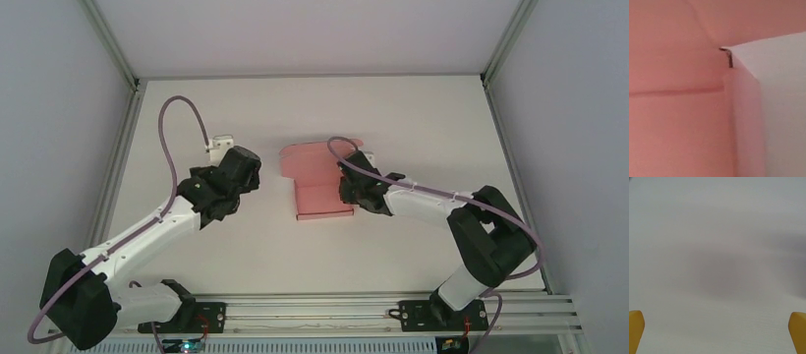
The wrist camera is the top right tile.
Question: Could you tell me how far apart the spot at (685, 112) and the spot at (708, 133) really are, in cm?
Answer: 1.2 cm

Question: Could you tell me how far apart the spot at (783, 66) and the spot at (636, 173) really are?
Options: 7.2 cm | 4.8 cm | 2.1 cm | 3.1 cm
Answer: 7.2 cm

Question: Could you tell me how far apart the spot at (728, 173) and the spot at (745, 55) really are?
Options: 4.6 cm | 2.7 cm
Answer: 4.6 cm

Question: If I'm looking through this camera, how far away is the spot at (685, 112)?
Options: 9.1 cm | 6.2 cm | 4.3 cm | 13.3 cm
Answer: 13.3 cm

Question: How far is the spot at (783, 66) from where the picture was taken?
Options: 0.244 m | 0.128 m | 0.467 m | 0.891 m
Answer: 0.128 m

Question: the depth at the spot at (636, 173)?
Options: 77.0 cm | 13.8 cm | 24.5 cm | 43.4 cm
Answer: 13.8 cm

